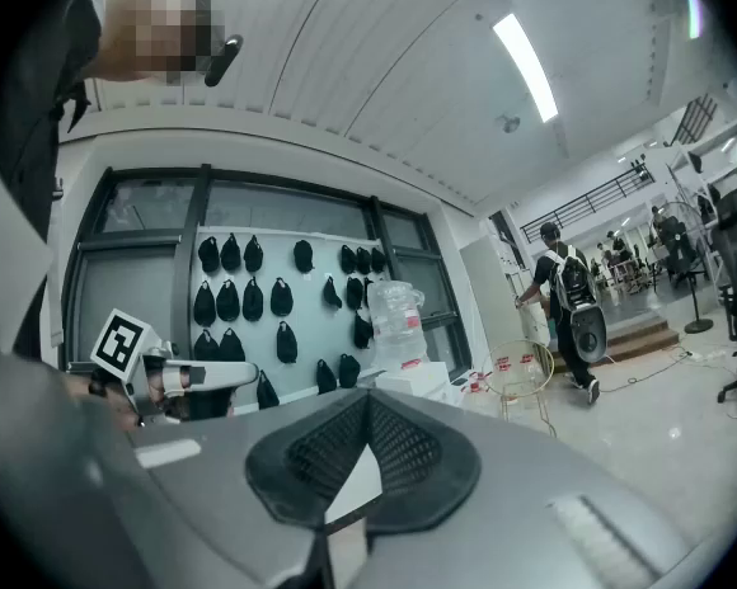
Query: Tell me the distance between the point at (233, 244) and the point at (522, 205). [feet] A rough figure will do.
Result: 27 feet.
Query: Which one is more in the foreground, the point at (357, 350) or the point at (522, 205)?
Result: The point at (357, 350).
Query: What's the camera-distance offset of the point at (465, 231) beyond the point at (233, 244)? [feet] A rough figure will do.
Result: 5 feet.
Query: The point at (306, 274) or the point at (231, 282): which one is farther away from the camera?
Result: The point at (306, 274).
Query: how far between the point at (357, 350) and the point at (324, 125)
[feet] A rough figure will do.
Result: 7 feet.
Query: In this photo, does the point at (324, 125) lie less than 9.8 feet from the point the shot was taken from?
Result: Yep.
